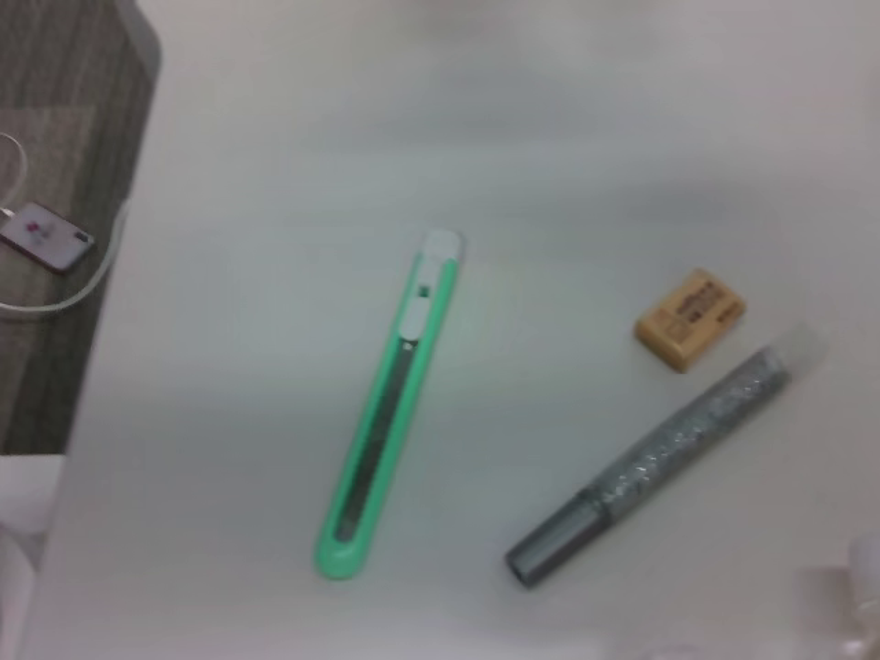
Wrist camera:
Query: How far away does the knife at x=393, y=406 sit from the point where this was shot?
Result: 11.0 inches
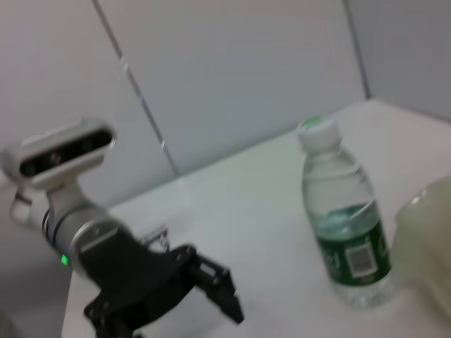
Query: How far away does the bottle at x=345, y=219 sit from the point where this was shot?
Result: 13.7 inches
